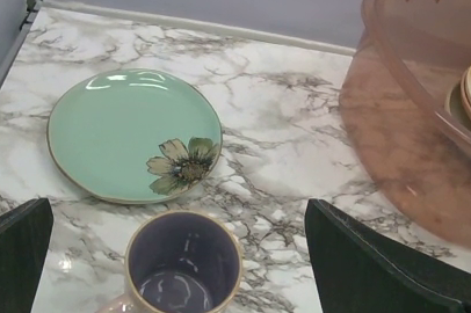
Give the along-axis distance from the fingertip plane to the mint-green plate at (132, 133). 28.0 cm.
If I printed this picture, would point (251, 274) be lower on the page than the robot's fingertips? Yes.
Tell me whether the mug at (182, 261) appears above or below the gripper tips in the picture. Below.
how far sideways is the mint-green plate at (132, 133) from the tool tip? Left: 6.9 cm.
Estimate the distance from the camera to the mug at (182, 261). 39.2 cm.
